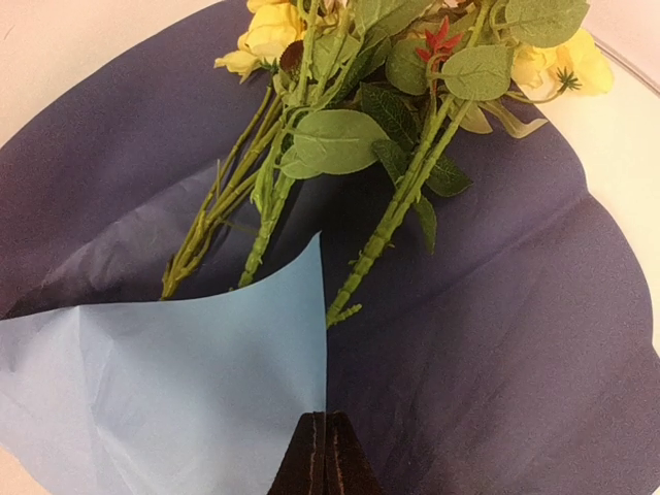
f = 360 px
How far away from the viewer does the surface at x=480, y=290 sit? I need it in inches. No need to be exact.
7 in
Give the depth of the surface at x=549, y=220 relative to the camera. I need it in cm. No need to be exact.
19 cm
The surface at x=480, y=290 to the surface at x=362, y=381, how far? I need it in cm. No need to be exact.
8 cm
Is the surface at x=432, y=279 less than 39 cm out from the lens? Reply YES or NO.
YES
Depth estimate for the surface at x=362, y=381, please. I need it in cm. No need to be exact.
18 cm
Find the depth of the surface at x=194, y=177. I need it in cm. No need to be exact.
20 cm
